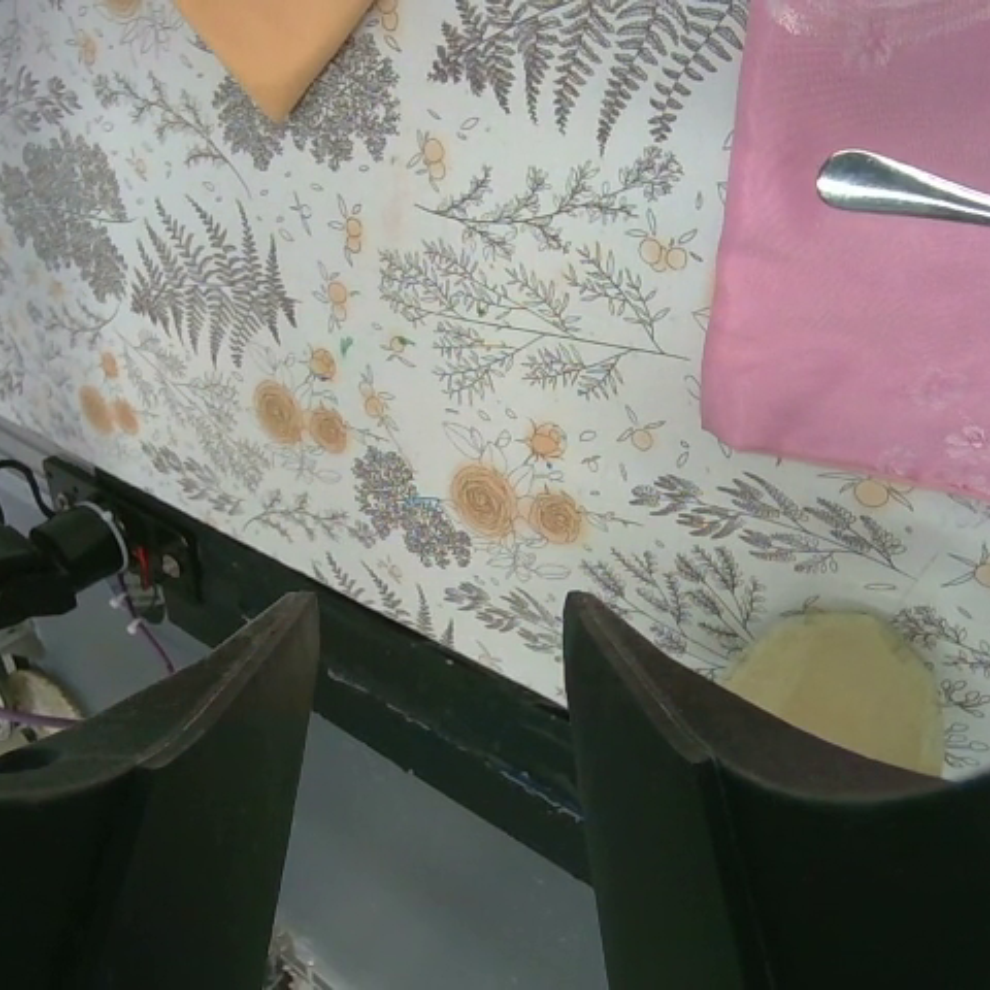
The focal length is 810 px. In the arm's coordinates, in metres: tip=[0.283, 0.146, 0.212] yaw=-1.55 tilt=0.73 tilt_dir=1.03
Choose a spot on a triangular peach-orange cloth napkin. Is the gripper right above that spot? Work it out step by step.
Triangular peach-orange cloth napkin: pixel (273, 42)
Where the gripper would land: (772, 349)
Error right in the picture ~ -0.240 m
Error up in the picture ~ 0.096 m
Picture right, in the arm's axes = (cos(yaw), sin(yaw)) = (cos(-1.55), sin(-1.55)) = (0.021, -1.000)
Picture up, in the arm's axes = (-sin(yaw), cos(yaw)) = (1.000, 0.021)
Move = error right * picture right + error up * picture up = -0.240 * (0.021, -1.000) + 0.096 * (1.000, 0.021) = (0.091, 0.242) m
Goal = tip + move = (0.283, 0.146) + (0.091, 0.242) = (0.374, 0.388) m
Distance to move = sqrt(0.091**2 + 0.242**2) = 0.259 m
Lined up (within 0.02 m)? 0.259 >= 0.02, so no
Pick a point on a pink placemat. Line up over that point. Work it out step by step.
Pink placemat: pixel (929, 351)
Where the gripper would land: (772, 349)
Error right in the picture ~ 0.046 m
Error up in the picture ~ 0.008 m
Picture right, in the arm's axes = (cos(yaw), sin(yaw)) = (cos(-1.55), sin(-1.55)) = (0.021, -1.000)
Picture up, in the arm's axes = (-sin(yaw), cos(yaw)) = (1.000, 0.021)
Move = error right * picture right + error up * picture up = 0.046 * (0.021, -1.000) + 0.008 * (1.000, 0.021) = (0.009, -0.046) m
Goal = tip + move = (0.283, 0.146) + (0.009, -0.046) = (0.292, 0.100) m
Distance to move = sqrt(0.009**2 + (-0.046)**2) = 0.047 m
Lined up to begin with (within 0.02 m)? 0.047 >= 0.02, so no
